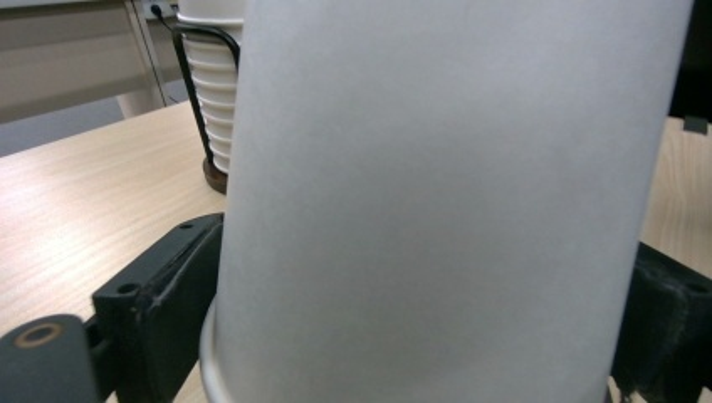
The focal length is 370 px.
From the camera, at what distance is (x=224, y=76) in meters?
0.255

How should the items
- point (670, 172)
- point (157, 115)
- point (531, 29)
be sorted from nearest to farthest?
1. point (531, 29)
2. point (670, 172)
3. point (157, 115)

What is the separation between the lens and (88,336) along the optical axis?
60mm

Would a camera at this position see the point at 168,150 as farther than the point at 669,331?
Yes

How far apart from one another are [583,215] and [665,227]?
0.281 meters

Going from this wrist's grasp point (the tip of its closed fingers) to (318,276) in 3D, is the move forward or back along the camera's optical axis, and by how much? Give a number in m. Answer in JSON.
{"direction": "back", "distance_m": 0.059}

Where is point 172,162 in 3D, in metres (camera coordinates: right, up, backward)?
(-0.178, 0.039, -0.352)

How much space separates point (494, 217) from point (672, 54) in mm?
37

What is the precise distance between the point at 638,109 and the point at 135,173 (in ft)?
1.229

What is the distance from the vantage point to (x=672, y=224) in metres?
0.262

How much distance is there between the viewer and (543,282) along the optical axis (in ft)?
0.174

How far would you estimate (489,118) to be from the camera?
1.88 inches

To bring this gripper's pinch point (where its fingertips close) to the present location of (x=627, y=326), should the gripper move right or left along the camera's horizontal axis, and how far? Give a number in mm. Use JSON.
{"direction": "right", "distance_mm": 42}

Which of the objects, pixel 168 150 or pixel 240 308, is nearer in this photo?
pixel 240 308

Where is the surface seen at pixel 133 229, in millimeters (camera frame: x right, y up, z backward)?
(-166, -20, -270)

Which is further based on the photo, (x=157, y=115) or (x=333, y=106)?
(x=157, y=115)

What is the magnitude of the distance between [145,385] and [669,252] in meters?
0.300

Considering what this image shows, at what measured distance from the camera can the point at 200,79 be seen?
0.266 m

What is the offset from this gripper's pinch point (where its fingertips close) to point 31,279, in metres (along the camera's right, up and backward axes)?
(-0.217, -0.042, -0.117)

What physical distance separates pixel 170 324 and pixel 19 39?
5.343ft

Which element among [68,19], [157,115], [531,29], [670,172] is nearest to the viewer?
[531,29]

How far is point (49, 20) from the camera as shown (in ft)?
3.953

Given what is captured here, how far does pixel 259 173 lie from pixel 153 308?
0.031m

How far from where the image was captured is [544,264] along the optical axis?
52 mm

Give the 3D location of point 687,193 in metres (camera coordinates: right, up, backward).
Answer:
(0.267, 0.007, -0.292)

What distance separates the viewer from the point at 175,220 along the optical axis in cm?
27.7

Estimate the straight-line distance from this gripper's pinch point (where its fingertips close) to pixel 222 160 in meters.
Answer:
0.226
